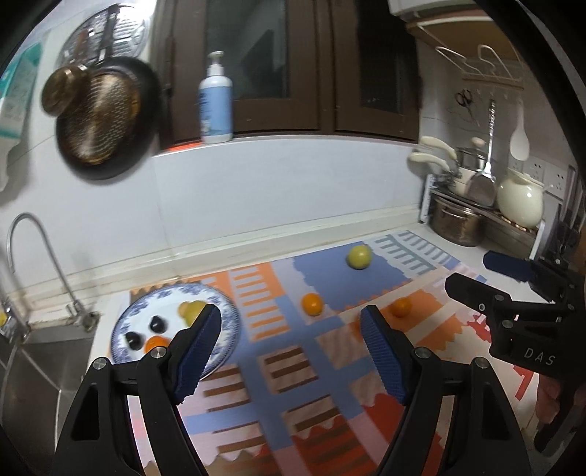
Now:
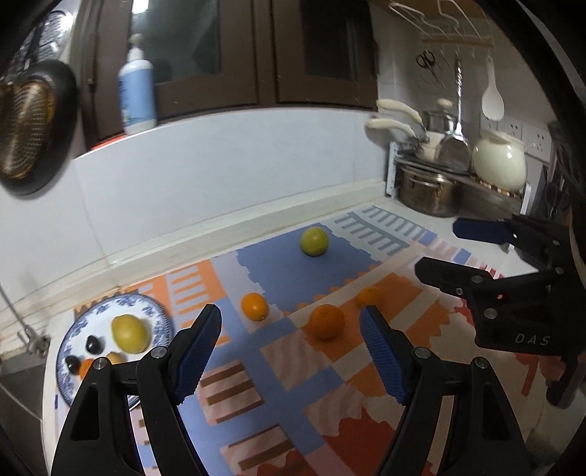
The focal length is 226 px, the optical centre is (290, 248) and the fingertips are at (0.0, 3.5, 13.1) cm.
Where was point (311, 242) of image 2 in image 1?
[358, 258]
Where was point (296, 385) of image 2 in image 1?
[344, 366]
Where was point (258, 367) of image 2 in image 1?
[314, 351]
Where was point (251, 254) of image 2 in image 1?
[305, 262]
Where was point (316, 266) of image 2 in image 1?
[360, 277]
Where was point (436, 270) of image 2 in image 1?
[465, 286]
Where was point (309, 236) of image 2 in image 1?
[356, 252]
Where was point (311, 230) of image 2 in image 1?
[358, 247]
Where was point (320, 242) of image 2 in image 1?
[365, 258]
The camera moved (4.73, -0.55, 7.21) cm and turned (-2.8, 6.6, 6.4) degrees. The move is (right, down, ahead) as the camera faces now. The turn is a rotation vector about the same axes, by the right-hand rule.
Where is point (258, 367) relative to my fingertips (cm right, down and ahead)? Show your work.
Match in image 1: (314, 351)
Lens distortion: too large to triangulate
Depth by eye ≈ 21.2 cm
Right of the camera ≈ -3.3 cm
Down from the camera ≈ 12.5 cm
Offset = (right, down, depth) - fingertips = (-3.3, 12.5, 21.2) - (0.0, 3.5, 13.1) = (-3.3, 9.0, 8.1) cm
Would closing now pinch that exact spot? no
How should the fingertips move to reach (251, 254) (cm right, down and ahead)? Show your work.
Match in image 1: (305, 262)
Lens distortion: small
Without the rotation = (305, 262) rotated by (2.8, -6.6, -6.4) degrees = (280, 251)
Disparity in x = 280 - 251 = 29 px
Pixels from centre = 280 - 290 = -10 px
Depth = (focal length * move right - pixels from centre * move ahead) / disparity = (226 * 4.73 - (-10) * 7.21) / 29 = (1068.98 - (-72.1)) / 29 = 1141.08 / 29 = 39.3 cm
Right of the camera = (x - centre x) * depth / focal length = (251 - 290) * 39.3 / 226 = -6.8 cm
Down from the camera = (y - centre y) * depth / focal length = (254 - 248) * 39.3 / 226 = 1.0 cm
Offset = (right, down, depth) - fingertips = (-6.8, 1.0, 39.3) - (0.0, 3.5, 13.1) = (-6.8, -2.5, 26.2) cm
Would closing now pinch that exact spot? no
